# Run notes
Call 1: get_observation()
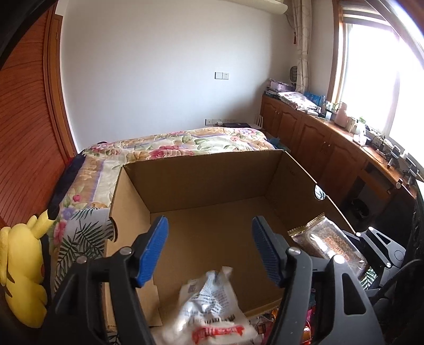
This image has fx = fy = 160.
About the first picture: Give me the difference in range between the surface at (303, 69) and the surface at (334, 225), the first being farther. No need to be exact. 120 centimeters.
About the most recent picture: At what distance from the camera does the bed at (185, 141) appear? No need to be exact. 110 centimeters.
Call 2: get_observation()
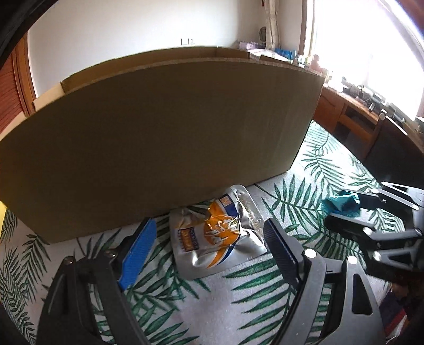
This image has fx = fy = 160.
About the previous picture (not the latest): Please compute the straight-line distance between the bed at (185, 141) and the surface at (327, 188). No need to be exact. 126 centimeters.
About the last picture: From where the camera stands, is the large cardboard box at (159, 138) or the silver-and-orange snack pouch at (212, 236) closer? The large cardboard box.
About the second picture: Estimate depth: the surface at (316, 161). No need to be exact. 21 centimeters.
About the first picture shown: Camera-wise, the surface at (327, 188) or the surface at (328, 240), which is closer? The surface at (328, 240).
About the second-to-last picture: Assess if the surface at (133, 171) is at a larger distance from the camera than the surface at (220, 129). No.
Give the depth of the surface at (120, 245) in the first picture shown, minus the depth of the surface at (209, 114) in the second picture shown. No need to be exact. 7 centimeters.
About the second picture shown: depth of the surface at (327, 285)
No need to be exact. 9 centimeters.
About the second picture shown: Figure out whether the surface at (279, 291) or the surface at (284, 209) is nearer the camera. The surface at (279, 291).
